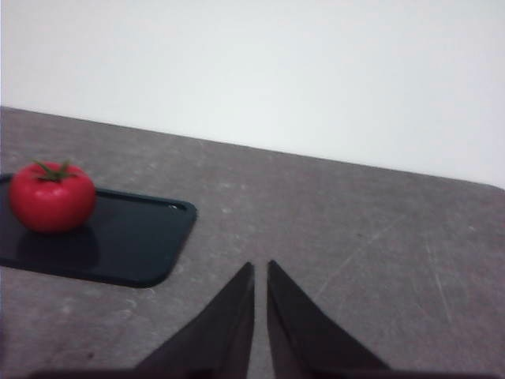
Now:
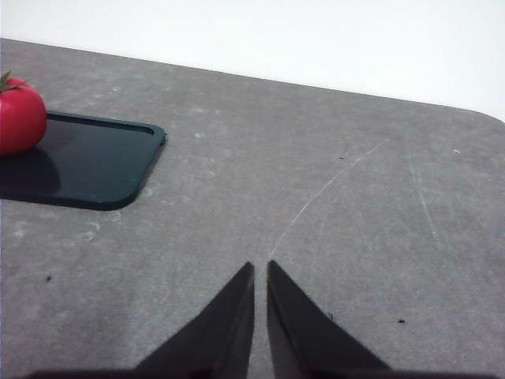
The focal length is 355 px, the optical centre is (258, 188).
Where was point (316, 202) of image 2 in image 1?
[334, 282]
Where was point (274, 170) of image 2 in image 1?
[294, 248]
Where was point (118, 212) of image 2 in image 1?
[152, 290]
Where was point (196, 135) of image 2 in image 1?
[224, 211]
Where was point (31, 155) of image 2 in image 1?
[79, 232]
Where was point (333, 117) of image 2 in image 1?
[351, 191]
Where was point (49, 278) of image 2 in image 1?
[91, 355]
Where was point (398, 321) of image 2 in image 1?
out of view
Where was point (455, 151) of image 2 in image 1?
[471, 228]
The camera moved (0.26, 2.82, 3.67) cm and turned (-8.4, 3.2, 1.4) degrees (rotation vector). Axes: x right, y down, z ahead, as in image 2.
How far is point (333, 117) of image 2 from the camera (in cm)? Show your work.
Match in image 1: (351, 191)
Lens distortion: small
With the camera's turn undone = (351, 191) rotated by (8.4, -3.2, -1.4) degrees = (330, 137)
Parallax in y = 137 - 117 = 20 px
Pixels from centre = 137 - 188 = -51 px
Depth = (focal length * move down - pixels from centre * move ahead) / parallax = (355 * 2.82 - (-51) * 3.67) / 20 = (1001.1 - (-187.17)) / 20 = 1188.27 / 20 = 59.4 cm
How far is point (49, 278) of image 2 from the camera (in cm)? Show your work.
Match in image 1: (91, 355)
Lens distortion: small
With the camera's turn undone = (91, 355) rotated by (8.4, -3.2, -1.4) degrees = (80, 303)
Parallax in x = 80 - 49 = 31 px
Pixels from centre = 80 - 258 = -178 px
Depth = (focal length * move right - pixels from centre * move ahead) / parallax = (355 * 0.26 - (-178) * 3.67) / 31 = (92.3 - (-653.26)) / 31 = 745.56 / 31 = 24.1 cm
